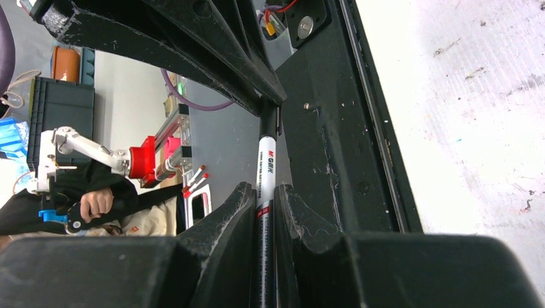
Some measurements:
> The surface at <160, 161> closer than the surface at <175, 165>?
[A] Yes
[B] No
B
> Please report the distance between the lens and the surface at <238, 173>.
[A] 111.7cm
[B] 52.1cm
B
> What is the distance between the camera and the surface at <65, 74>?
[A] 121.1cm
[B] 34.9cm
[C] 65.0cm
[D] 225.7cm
D
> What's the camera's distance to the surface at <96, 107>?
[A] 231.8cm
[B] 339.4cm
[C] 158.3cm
A
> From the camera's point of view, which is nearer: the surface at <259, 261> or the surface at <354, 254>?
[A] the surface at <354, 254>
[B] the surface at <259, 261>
A
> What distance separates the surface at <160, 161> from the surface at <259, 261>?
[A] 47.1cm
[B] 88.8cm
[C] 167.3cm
B
